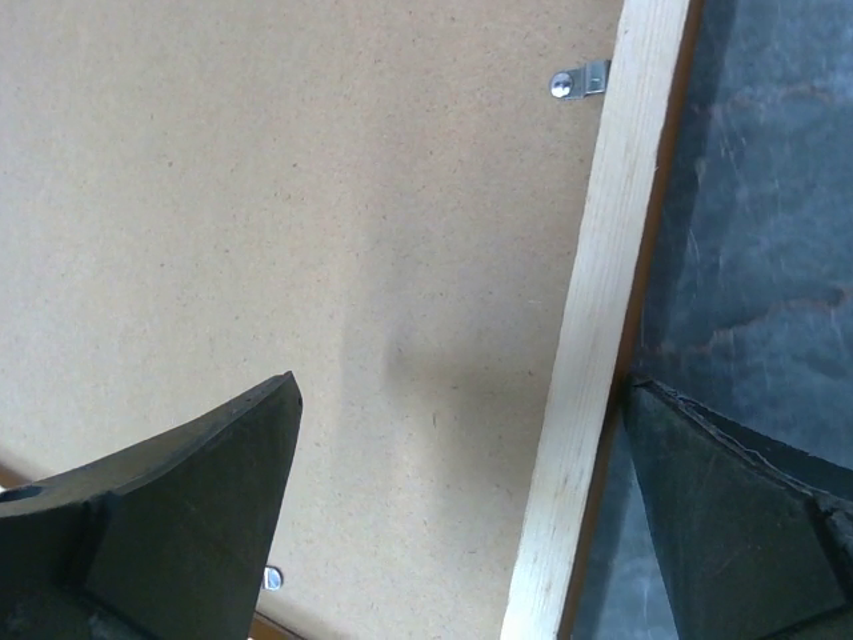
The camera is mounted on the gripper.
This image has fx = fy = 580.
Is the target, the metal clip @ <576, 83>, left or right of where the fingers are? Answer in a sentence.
Relative to the end effector, the metal clip @ <576, 83> falls on the right.

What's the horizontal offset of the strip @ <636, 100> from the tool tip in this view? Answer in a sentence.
The left/right displacement of the strip @ <636, 100> relative to the tool tip is 4.2 centimeters to the right.

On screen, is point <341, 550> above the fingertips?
No.

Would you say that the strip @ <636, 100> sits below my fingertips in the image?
No.

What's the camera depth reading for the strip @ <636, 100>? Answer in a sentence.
Seen from the camera, the strip @ <636, 100> lies at a depth of 13.7 centimeters.

